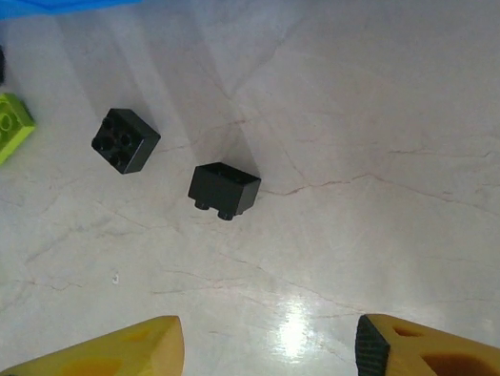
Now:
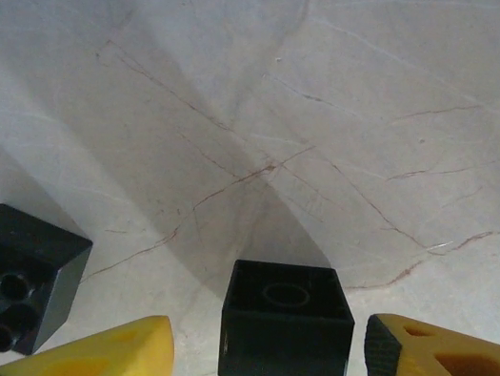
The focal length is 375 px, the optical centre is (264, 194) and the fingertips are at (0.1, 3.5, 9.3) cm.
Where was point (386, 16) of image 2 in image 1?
[308, 62]
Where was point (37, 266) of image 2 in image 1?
[135, 134]
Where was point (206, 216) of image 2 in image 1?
[210, 137]
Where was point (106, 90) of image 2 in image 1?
[183, 69]
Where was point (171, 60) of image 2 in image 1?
[213, 62]
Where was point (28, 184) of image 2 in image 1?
[142, 103]
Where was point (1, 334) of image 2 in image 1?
[115, 158]
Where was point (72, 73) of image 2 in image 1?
[172, 59]
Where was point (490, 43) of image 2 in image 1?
[354, 85]
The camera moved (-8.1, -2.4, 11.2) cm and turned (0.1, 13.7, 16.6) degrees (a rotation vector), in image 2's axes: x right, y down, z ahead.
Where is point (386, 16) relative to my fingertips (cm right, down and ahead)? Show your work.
Same point in image 1: (308, 62)
Lens distortion: small
With the camera's turn undone = (308, 62) rotated by (-0.1, -13.7, -16.6) degrees = (179, 67)
Disparity in x = 179 - 386 = -207 px
Pixels from centre = 179 - 264 = -85 px
Depth = (focal length * move right - pixels from centre * move ahead) / disparity = (375 * (-8.1) - (-85) * 11.2) / (-207) = (-3037.5 - (-952)) / (-207) = -2085.5 / (-207) = 10.1 cm
Right of the camera = (x - centre x) * depth / focal length = (386 - 264) * 10.1 / 375 = 3.3 cm
Down from the camera = (y - centre y) * depth / focal length = (16 - 194) * 10.1 / 375 = -4.8 cm
From the fingertips = (right, down, depth) - fingertips = (3.3, -4.8, 10.1) - (0.1, 3.5, 9.3) = (3.2, -8.3, 0.8) cm
Between the fingers? no
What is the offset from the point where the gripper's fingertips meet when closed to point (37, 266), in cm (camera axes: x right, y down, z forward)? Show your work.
Same point in image 1: (135, 134)
Lens distortion: small
With the camera's turn undone = (135, 134) rotated by (-0.1, -13.7, -16.6) degrees = (11, 185)
Disparity in y = 185 - 266 = -81 px
Pixels from centre = 185 - 194 = -9 px
Depth = (focal length * move down - pixels from centre * move ahead) / disparity = (375 * (-2.4) - (-9) * 11.2) / (-81) = (-900 - (-100.8)) / (-81) = -799.2 / (-81) = 9.9 cm
Right of the camera = (x - centre x) * depth / focal length = (37 - 264) * 9.9 / 375 = -6.0 cm
Down from the camera = (y - centre y) * depth / focal length = (266 - 194) * 9.9 / 375 = 1.9 cm
From the fingertips = (right, down, depth) - fingertips = (-6.0, 1.9, 9.9) - (0.1, 3.5, 9.3) = (-6.1, -1.6, 0.6) cm
Between the fingers? no
